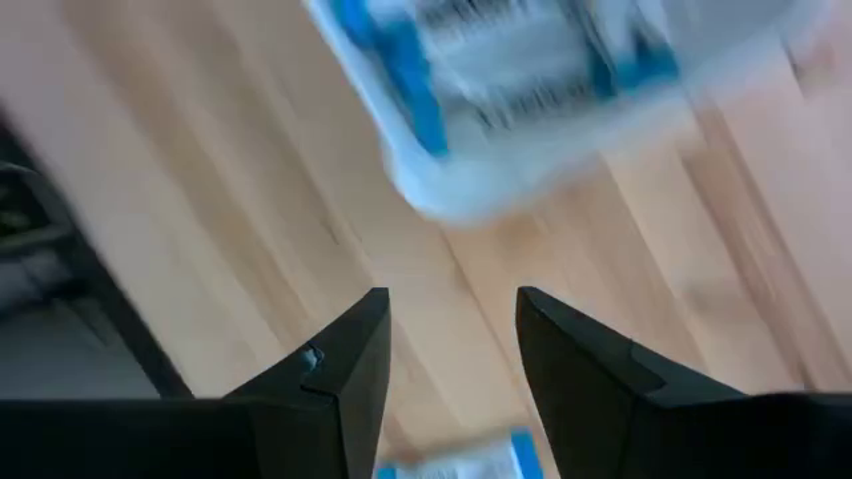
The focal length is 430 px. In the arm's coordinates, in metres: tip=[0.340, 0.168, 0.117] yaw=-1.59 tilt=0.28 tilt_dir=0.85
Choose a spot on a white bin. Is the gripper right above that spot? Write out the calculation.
White bin: at (462, 186)
Spot straight below the gripper: (494, 230)
Gap right in the picture ≈ -0.009 m
Gap up in the picture ≈ 0.027 m
Picture right, in the arm's axes = (cos(yaw), sin(yaw)) = (cos(-1.59), sin(-1.59)) = (-0.019, -1.000)
Picture up, in the arm's axes = (-sin(yaw), cos(yaw)) = (1.000, -0.019)
Move = gap right × picture right + gap up × picture up = -0.009 × (-0.019, -1.000) + 0.027 × (1.000, -0.019) = (0.027, 0.008) m
Goal = tip + move = (0.340, 0.168) + (0.027, 0.008) = (0.367, 0.176) m
Distance to move = √(0.027² + 0.008²) = 0.028 m
Lined up (within 0.02 m)? 0.028 ≥ 0.02, so no
